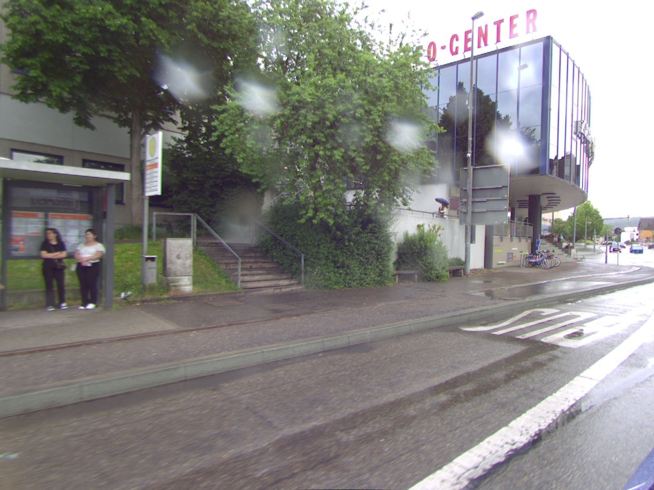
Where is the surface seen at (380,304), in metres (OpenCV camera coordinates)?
(1.29, 1.37, 9.71)

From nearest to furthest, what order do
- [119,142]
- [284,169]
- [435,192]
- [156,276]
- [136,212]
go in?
[156,276], [284,169], [136,212], [119,142], [435,192]

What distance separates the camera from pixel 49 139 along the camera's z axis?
17223 millimetres

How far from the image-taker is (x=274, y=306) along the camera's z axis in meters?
9.05

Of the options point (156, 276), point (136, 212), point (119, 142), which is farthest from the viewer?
point (119, 142)

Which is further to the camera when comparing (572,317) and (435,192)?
(435,192)

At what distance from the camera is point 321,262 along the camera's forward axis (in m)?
12.3

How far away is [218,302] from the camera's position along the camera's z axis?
9.37 m

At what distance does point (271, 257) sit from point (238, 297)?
3490 mm

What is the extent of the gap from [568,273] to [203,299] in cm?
1964

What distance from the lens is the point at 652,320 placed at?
811 centimetres

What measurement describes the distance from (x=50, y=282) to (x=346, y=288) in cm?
750

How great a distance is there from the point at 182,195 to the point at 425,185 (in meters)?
14.4

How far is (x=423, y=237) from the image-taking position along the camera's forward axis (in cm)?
1640

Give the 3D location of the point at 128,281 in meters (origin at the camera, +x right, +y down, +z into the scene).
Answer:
(-4.62, 0.83, 9.73)

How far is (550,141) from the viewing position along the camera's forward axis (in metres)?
20.2

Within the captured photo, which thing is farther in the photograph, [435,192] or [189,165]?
[435,192]

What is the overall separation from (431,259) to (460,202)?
18.7ft

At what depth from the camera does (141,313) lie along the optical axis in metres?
7.73

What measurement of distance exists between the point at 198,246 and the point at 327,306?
5172 millimetres

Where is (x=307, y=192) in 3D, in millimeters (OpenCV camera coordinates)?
(-511, -1320, 10612)

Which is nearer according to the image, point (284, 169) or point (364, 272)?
point (284, 169)

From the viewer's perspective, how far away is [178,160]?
56.5 ft
